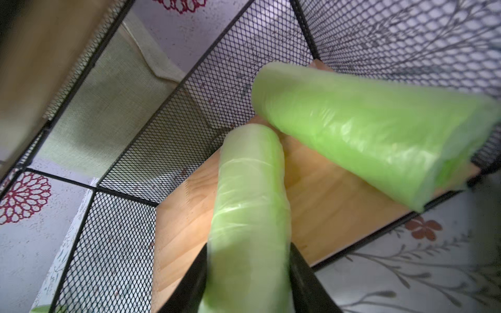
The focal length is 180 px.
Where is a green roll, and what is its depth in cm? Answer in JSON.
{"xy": [248, 285], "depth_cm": 7.5}
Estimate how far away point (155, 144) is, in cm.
22.5
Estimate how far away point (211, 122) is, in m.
0.24
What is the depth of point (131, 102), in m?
0.19
